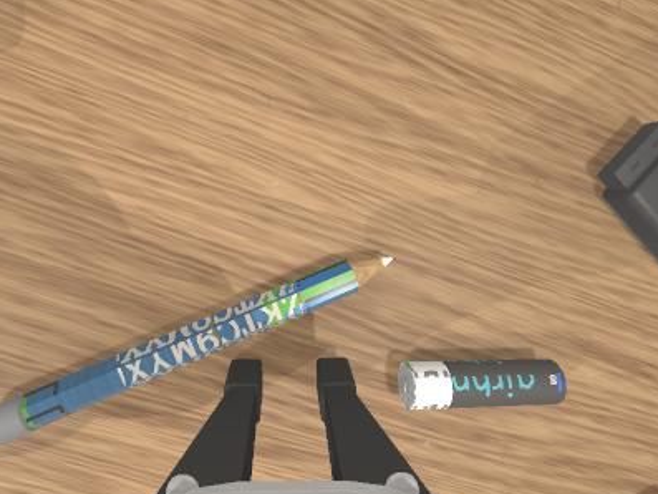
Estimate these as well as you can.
> The pencil at column 173, row 350 further away than the spot at column 312, row 343? True or false?
false
> Is the spot at column 405, row 231 at less than 37 cm from the camera? True or false?
true
> how far away is the battery at column 481, row 383 from the camera in this shot
Tell me briefly.
Estimated at 14.6 cm.
> From where the camera sits, does the spot at column 619, row 405 lie nearer than the spot at column 410, row 179? True or false?
false
> The pencil at column 173, row 350 and the battery at column 481, row 383: distance? Tell me briefly.
Roughly 9.3 cm in a straight line.
